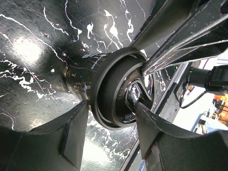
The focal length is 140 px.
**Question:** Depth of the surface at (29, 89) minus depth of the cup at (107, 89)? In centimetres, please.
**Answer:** Approximately 5.2 centimeters.

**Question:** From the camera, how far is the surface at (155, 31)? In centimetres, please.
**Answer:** 13.4 centimeters, roughly.

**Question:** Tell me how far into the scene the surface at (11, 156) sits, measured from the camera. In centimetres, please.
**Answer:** I'd estimate 4.0 centimeters.

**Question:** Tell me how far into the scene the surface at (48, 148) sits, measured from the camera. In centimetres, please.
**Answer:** 5.5 centimeters from the camera.

